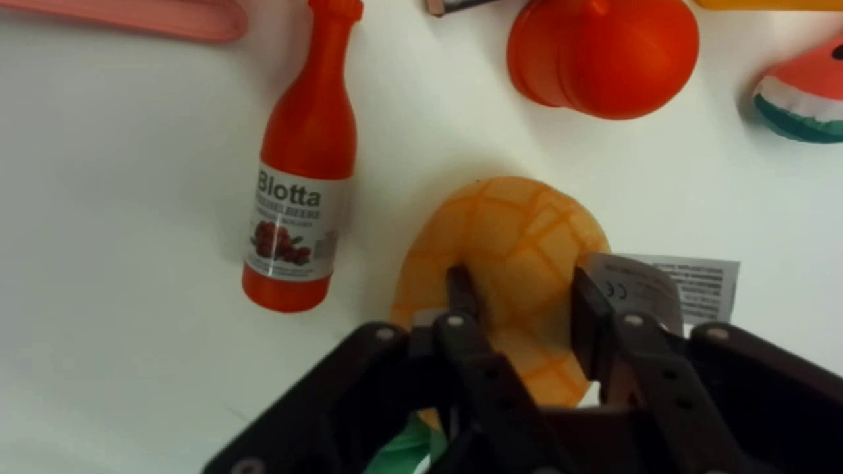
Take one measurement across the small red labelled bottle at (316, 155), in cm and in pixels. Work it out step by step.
Actual size ≈ 3.1 cm
Edges: (261, 147), (354, 161)
Size in pixels = √((354 − 261)² + (161 − 147)²) = 94 px
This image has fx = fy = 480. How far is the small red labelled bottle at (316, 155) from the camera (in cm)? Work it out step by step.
Depth = focal length × actual size ÷ size in pixels = 480 × 3.1 ÷ 94 = 15.8 cm
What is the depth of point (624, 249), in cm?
24.1
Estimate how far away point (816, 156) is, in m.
0.25
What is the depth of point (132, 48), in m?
0.16
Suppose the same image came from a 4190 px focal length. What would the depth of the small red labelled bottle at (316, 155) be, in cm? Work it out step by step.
Depth = focal length × actual size ÷ size in pixels = 4190 × 3.1 ÷ 94 = 138.2 cm
